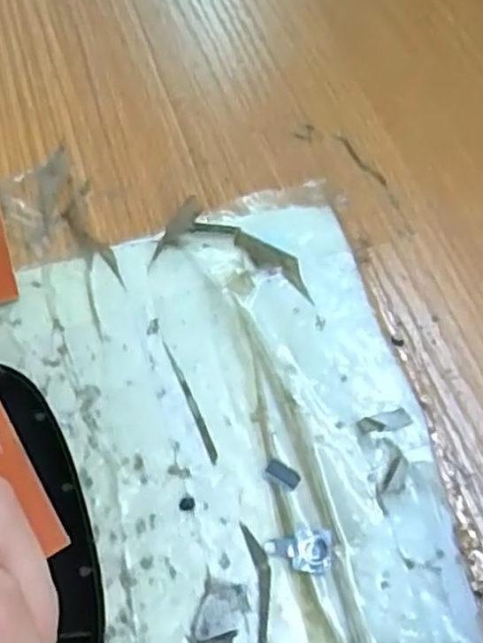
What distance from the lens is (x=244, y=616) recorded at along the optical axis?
164 mm

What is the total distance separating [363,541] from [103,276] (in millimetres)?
104

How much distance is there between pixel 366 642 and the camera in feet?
0.528

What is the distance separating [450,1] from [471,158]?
0.077 meters

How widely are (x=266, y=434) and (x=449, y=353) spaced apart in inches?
2.29

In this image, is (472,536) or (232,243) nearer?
(472,536)

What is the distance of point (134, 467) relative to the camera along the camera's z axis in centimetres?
17.9

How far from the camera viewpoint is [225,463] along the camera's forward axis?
0.180 meters

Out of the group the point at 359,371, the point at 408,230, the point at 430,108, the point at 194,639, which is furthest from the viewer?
the point at 430,108

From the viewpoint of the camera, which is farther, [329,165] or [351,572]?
[329,165]

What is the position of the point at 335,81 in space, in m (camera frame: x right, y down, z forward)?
(0.034, -0.086, 0.240)

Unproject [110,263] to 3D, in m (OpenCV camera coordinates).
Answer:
(-0.039, -0.017, 0.205)

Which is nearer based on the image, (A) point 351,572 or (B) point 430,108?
(A) point 351,572

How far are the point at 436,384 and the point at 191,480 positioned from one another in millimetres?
72

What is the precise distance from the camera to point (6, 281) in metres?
0.203

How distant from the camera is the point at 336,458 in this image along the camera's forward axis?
18.0 centimetres

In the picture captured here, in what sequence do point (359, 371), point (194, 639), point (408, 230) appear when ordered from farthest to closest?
point (408, 230)
point (359, 371)
point (194, 639)

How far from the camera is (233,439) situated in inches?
7.17

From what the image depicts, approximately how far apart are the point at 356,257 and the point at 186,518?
0.301 ft

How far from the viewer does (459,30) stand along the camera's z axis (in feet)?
0.836

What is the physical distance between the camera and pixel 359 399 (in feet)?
0.613

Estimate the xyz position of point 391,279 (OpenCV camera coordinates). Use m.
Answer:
(0.045, -0.013, 0.205)

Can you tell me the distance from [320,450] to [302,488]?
0.037 ft
